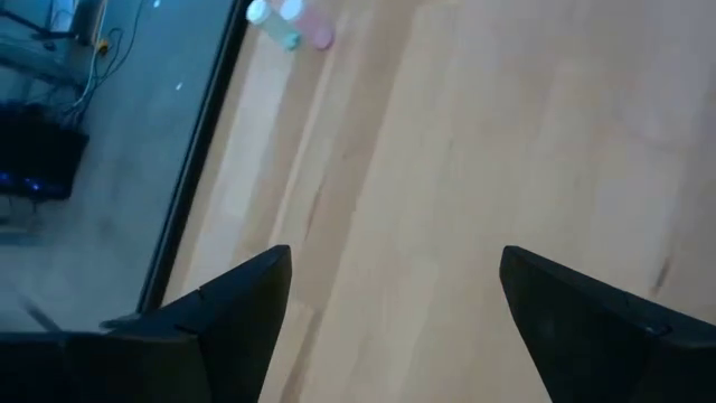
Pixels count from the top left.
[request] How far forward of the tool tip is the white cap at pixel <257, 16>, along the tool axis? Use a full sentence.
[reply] Counting only the direction the gripper points, the white cap at pixel <257, 16> is ahead of the jaw tips by 32.9 cm.
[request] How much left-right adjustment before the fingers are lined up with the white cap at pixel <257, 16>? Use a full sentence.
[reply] The sideways correction needed to align the end effector with the white cap at pixel <257, 16> is 12.1 cm to the left.
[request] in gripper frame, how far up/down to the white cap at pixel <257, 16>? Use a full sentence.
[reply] The gripper's vertical error to the white cap at pixel <257, 16>, expressed in its own frame, is 11.3 cm up.
